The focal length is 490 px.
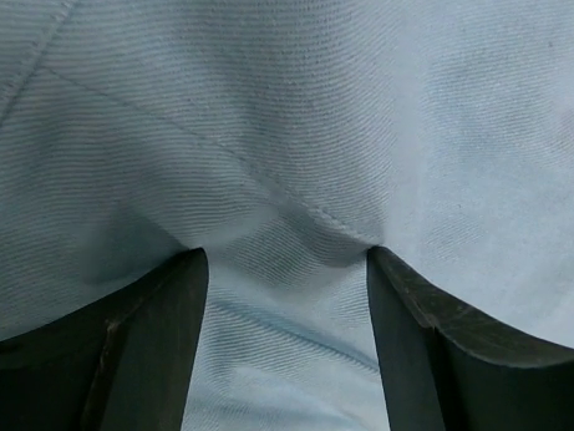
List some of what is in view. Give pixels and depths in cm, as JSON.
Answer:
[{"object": "fabric", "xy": [311, 82], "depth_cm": 11.8}]

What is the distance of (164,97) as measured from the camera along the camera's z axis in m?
0.108

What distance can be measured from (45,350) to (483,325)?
70mm

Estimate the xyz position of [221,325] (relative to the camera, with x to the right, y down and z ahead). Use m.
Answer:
(-0.020, 0.034, 0.154)

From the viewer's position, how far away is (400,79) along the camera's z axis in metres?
0.133

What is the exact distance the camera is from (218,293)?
0.486 feet

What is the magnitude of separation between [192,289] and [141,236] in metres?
0.020

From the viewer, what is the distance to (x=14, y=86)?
0.096 m

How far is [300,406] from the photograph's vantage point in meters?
0.195

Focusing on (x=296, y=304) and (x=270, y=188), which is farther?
(x=296, y=304)

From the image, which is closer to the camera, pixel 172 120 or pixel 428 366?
pixel 428 366

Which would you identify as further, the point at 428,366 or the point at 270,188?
the point at 270,188

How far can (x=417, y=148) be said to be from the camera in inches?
5.94

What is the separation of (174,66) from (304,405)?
0.473ft

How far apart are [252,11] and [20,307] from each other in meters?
0.088

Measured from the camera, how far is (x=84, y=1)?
0.309 ft

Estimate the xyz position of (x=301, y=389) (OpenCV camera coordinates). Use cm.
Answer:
(0.6, 6.6, 18.6)

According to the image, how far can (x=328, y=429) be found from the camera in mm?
217
